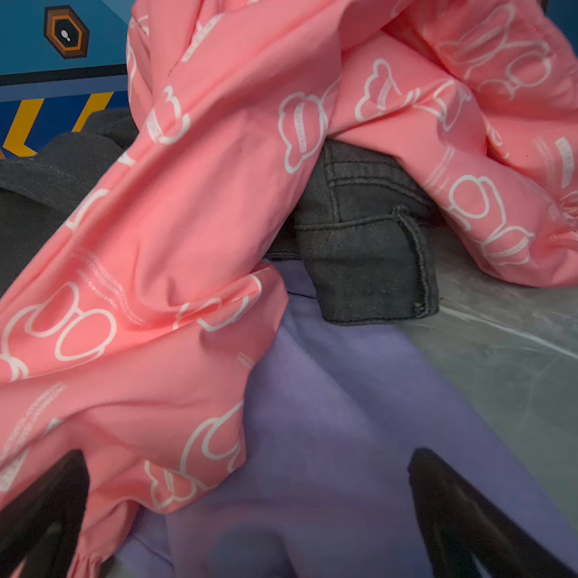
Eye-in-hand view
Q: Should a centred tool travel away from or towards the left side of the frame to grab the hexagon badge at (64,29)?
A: towards
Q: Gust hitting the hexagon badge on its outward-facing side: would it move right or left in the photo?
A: right
